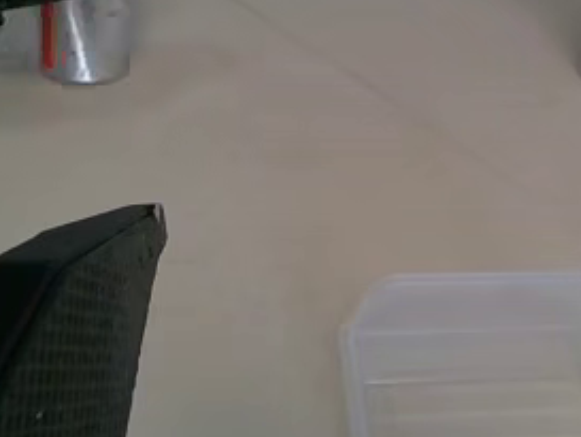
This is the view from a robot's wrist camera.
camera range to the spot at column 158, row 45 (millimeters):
573
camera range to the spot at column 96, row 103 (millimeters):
505
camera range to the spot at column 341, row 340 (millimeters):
346
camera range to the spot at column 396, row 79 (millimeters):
554
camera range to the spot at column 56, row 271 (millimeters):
78
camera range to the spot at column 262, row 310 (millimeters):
362
